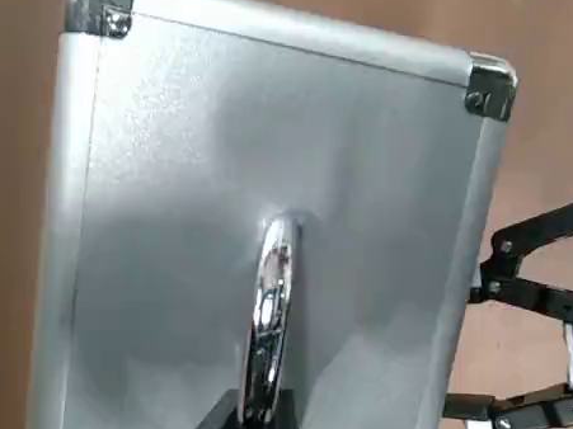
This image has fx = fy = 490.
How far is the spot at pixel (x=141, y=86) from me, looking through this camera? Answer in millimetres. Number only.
164

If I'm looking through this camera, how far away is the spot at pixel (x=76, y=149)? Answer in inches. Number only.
6.5

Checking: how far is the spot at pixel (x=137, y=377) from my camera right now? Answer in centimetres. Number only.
17.9

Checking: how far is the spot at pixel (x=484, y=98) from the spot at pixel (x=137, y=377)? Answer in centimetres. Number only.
16.5

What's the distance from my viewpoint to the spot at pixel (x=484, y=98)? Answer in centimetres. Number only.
18.5

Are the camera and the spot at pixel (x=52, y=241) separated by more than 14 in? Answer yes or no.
No.

